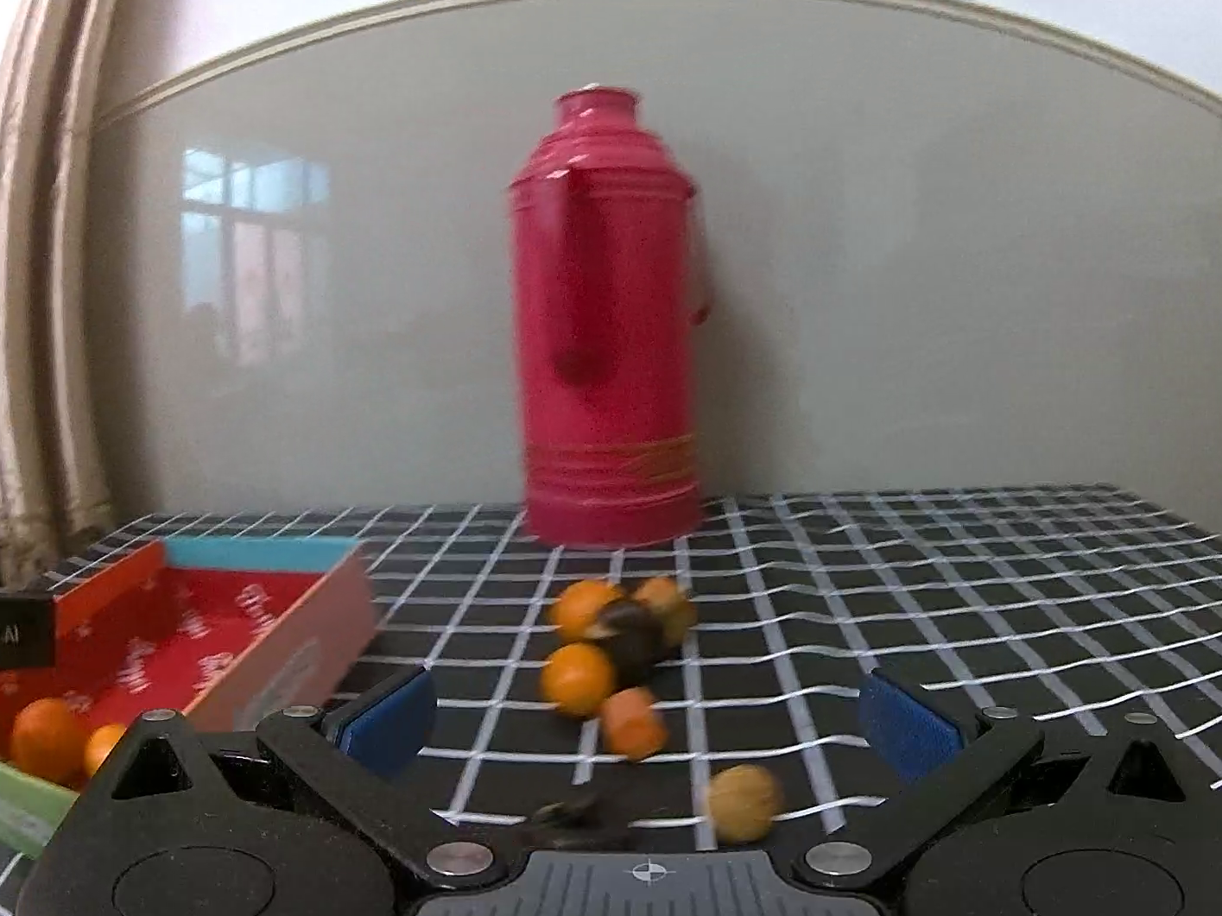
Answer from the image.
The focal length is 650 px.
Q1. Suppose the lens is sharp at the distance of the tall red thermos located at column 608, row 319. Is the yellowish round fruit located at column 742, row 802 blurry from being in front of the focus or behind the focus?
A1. in front of the focus

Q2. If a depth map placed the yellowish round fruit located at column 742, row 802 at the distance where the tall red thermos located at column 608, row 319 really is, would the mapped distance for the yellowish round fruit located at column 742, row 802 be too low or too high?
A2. too high

